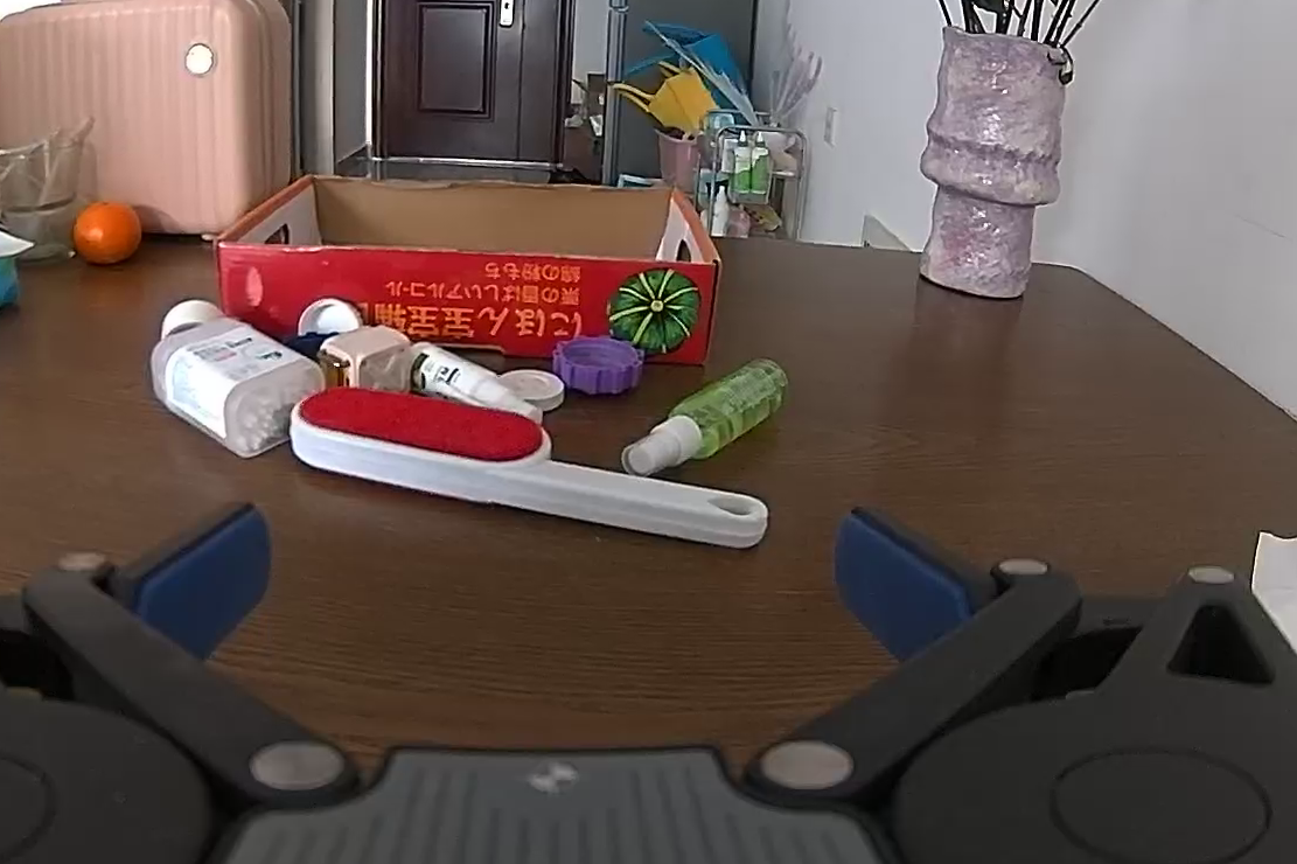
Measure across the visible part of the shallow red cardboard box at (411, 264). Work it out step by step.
Physical size ~ 32.9 cm
Opposite edges: (217, 256), (717, 277)
Size in pixels = sqrt((717 - 217)**2 + (277 - 256)**2) = 500 px
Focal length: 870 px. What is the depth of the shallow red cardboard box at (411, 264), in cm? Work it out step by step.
Depth = focal length * physical size / size in pixels = 870 * 32.9 / 500 = 57.2 cm
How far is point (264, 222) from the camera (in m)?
0.635
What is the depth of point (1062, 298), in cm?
75.8
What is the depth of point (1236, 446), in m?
0.464
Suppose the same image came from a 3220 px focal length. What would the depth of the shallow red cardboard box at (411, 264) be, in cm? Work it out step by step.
Depth = focal length * physical size / size in pixels = 3220 * 32.9 / 500 = 211.9 cm
